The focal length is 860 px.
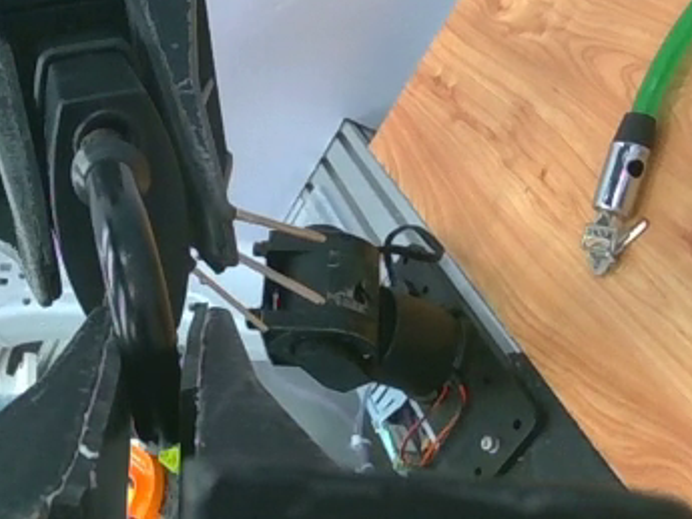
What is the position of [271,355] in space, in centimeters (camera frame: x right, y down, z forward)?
(-4.8, 6.0, 54.3)

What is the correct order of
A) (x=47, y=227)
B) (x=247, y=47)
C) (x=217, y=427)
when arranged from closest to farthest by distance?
(x=217, y=427)
(x=47, y=227)
(x=247, y=47)

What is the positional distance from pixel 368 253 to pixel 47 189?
373 mm

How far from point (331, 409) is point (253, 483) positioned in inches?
26.73

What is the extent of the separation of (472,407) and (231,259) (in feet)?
1.36

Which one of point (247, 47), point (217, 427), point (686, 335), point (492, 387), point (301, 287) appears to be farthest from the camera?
point (247, 47)

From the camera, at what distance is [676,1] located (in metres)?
0.54

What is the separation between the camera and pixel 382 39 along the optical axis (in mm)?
797

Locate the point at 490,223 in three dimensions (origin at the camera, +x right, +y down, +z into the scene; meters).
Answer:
(0.096, -0.026, 0.622)

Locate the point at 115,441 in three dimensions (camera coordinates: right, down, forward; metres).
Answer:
(-0.024, 0.019, 0.086)

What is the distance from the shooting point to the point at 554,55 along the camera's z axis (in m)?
0.62

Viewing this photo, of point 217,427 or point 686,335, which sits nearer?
point 217,427

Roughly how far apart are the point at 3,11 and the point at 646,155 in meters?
0.40

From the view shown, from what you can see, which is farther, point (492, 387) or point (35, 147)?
point (492, 387)

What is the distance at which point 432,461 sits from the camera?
1.923ft

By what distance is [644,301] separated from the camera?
19.60 inches

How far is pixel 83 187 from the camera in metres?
0.14

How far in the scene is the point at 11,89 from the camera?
17.2 centimetres

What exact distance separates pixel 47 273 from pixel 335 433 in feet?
1.78

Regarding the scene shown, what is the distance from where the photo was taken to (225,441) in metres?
0.09

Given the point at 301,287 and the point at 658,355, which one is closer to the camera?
the point at 658,355

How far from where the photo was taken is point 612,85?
0.57 metres

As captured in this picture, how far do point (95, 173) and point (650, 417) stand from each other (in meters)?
0.40
